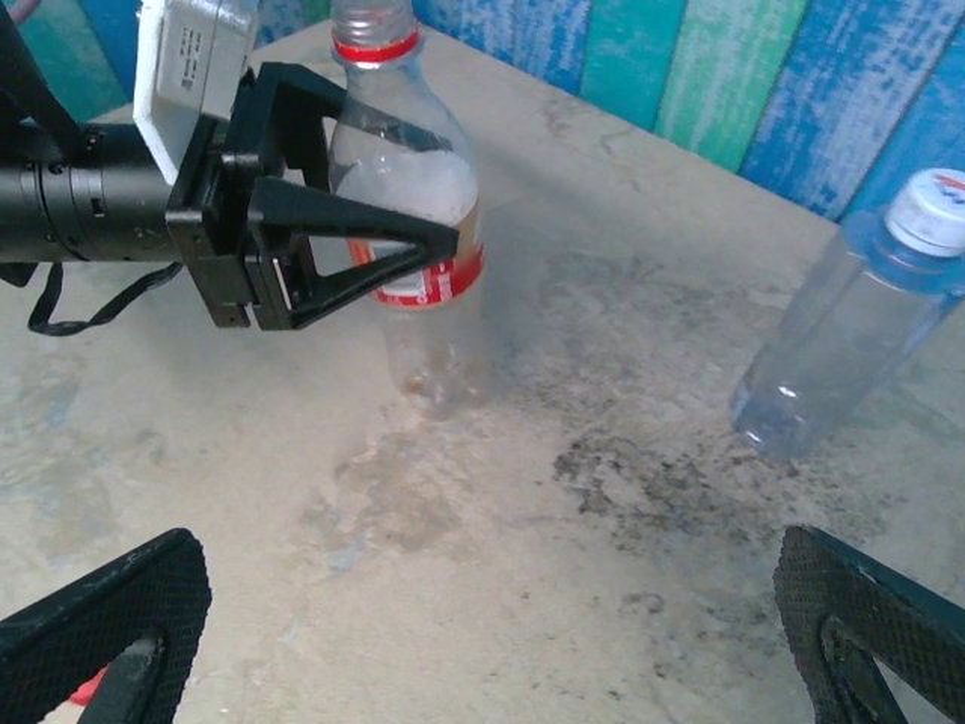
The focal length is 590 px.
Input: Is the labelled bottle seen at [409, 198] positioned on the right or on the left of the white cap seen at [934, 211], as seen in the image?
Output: Left
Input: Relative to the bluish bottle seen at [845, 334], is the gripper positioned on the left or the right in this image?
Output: Left
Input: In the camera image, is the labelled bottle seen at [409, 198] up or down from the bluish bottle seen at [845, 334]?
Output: Up
